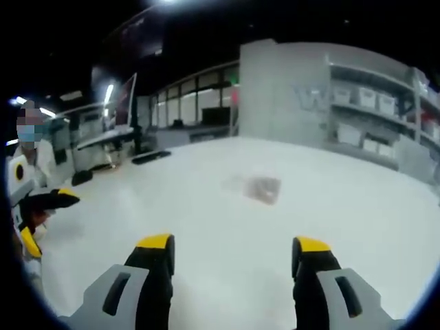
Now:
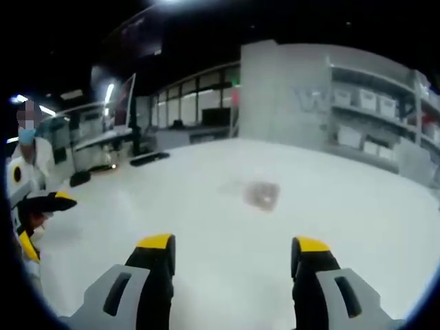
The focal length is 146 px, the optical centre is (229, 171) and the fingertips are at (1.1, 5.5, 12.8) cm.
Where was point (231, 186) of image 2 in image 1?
[231, 182]
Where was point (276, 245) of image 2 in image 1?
[277, 241]
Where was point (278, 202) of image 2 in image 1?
[279, 198]
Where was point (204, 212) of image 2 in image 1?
[206, 207]
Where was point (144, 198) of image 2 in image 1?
[145, 196]
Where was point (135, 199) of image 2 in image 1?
[137, 197]
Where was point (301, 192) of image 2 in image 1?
[301, 188]
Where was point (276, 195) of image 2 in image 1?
[277, 191]
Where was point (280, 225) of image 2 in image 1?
[281, 220]
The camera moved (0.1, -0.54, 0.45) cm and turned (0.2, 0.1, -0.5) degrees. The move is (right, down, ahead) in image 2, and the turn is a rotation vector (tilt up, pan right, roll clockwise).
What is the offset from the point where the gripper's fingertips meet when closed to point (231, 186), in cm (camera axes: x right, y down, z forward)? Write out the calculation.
In image 1: (231, 182)
Lens distortion: small
With the camera's turn undone = (231, 182) rotated by (-0.2, -0.1, 0.5) degrees = (231, 183)
Disparity in y = 183 - 186 = -3 px, too small to triangulate
Depth ≈ 33.8 cm
Right of the camera = (x - centre x) × depth / focal length = (231 - 229) × 33.8 / 146 = 0.5 cm
Down from the camera = (y - centre y) × depth / focal length = (186 - 171) × 33.8 / 146 = 3.5 cm
Offset = (right, down, depth) - fingertips = (0.5, 3.5, 33.8) - (1.1, 5.5, 12.8) = (-0.6, -2.0, 21.0) cm
Between the fingers? no
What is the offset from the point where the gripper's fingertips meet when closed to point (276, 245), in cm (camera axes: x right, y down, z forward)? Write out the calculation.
In image 1: (277, 241)
Lens distortion: too large to triangulate
Depth ≈ 17.3 cm
Right of the camera ≈ 6.4 cm
Down from the camera ≈ 10.1 cm
Offset = (right, down, depth) - fingertips = (6.4, 10.1, 17.3) - (1.1, 5.5, 12.8) = (5.3, 4.6, 4.5) cm
Between the fingers? no
